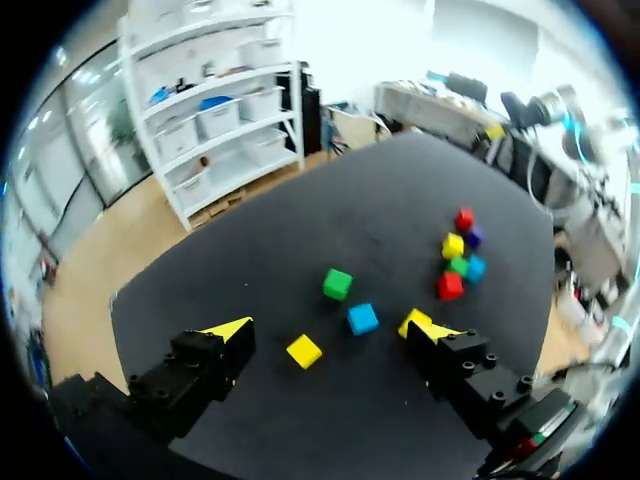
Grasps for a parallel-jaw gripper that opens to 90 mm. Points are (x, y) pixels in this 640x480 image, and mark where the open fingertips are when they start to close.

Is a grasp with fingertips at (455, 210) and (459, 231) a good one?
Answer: Yes

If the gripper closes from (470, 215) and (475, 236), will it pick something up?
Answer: No

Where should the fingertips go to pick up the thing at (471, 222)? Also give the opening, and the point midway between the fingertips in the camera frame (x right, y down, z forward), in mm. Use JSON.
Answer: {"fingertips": [[452, 214], [474, 230]], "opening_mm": 61, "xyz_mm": [291, -49, 391]}

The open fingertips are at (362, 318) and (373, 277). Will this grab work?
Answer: No

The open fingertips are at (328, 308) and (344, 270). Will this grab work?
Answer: Yes

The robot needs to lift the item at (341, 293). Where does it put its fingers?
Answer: [[321, 282], [354, 295]]

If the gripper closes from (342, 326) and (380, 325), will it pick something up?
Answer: Yes

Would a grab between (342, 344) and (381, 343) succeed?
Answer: No

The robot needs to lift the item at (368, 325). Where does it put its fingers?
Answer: [[341, 328], [379, 316]]

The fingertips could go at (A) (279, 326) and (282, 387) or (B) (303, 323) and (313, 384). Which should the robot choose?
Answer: B

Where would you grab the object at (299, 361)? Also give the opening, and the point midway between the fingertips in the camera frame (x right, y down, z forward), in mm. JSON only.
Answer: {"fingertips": [[290, 366], [320, 340]], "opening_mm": 52, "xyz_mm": [-30, 138, 242]}

